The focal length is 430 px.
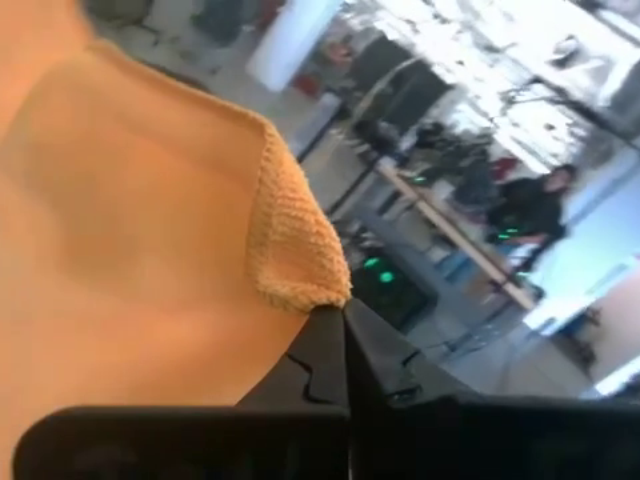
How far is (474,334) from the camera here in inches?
105.26

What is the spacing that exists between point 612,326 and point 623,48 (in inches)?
87.71

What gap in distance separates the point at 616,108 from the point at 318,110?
230.0 centimetres

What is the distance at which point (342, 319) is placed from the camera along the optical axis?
9.4 cm

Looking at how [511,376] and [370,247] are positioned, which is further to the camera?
[511,376]

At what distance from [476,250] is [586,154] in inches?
64.65

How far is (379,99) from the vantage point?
2893mm

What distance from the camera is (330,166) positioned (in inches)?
139.55

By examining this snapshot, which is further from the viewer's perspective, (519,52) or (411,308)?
(519,52)

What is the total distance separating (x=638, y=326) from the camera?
3.700m

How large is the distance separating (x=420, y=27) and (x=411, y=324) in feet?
9.739

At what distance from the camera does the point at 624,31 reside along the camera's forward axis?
3.446 m

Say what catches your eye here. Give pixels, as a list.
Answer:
- orange towel (295,272)

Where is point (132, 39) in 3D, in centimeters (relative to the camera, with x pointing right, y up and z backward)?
(-183.8, 196.5, -411.1)

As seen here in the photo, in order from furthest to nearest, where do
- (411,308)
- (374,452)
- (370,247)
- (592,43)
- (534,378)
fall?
(534,378), (592,43), (370,247), (411,308), (374,452)

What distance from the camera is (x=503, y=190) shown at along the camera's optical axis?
131.12 inches

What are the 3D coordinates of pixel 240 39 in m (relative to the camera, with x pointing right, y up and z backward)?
(-0.903, 2.264, -4.835)

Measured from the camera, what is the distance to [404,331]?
2.631 meters
